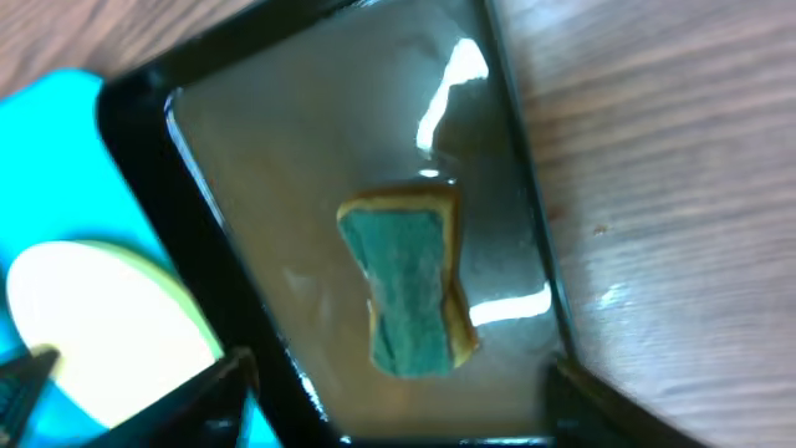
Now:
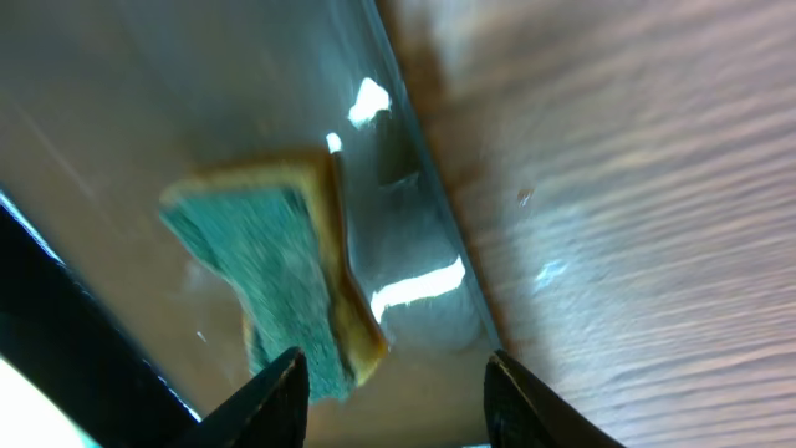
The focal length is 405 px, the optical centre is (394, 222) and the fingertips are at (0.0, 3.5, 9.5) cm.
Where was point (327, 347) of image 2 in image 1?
[437, 333]
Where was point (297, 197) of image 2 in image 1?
[438, 220]
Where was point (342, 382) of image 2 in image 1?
[446, 362]
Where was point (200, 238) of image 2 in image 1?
[359, 242]
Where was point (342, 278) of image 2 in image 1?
[451, 282]
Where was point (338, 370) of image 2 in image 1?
[444, 352]
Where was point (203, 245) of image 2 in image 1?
[359, 248]
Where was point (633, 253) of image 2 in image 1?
[687, 282]
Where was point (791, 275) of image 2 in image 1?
out of view
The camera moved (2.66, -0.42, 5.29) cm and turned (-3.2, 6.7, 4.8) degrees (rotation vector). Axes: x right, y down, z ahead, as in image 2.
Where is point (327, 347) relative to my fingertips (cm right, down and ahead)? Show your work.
Same point in image 1: (437, 333)
Lens distortion: small
Corrected for the turn = (437, 333) rotated by (3.2, -6.7, -4.8) degrees = (397, 306)
Disparity in x = 397 − 327 = 70 px
Pixels from centre = 397 − 394 = 3 px
Depth = (focal length × move right − pixels from centre × move ahead) ÷ disparity = (405 × 2.66 − 3 × 5.29) ÷ 70 = (1077.3 − 15.87) ÷ 70 = 1061.43 ÷ 70 = 15.2 cm
Right of the camera = (x − centre x) × depth ÷ focal length = (327 − 394) × 15.2 ÷ 405 = -2.5 cm
Down from the camera = (y − centre y) × depth ÷ focal length = (347 − 222) × 15.2 ÷ 405 = 4.7 cm
From the fingertips = (right, down, depth) − fingertips = (-2.5, 4.7, 15.2) − (0.0, 3.5, 9.5) = (-2.5, 1.2, 5.7) cm
Between the fingers? no
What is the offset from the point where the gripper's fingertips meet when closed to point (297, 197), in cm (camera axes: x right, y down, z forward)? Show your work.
Same point in image 1: (438, 220)
Lens distortion: small
Corrected for the turn = (438, 220) rotated by (3.2, -6.7, -4.8) degrees = (389, 196)
Disparity in x = 389 − 297 = 92 px
Pixels from centre = 389 − 394 = -5 px
Depth = (focal length × move right − pixels from centre × move ahead) ÷ disparity = (405 × 2.66 − (-5) × 5.29) ÷ 92 = (1077.3 − (-26.45)) ÷ 92 = 1103.75 ÷ 92 = 12.0 cm
Right of the camera = (x − centre x) × depth ÷ focal length = (297 − 394) × 12.0 ÷ 405 = -2.9 cm
Down from the camera = (y − centre y) × depth ÷ focal length = (197 − 222) × 12.0 ÷ 405 = -0.7 cm
From the fingertips = (right, down, depth) − fingertips = (-2.9, -0.7, 12.0) − (0.0, 3.5, 9.5) = (-2.9, -4.2, 2.5) cm
Between the fingers? no
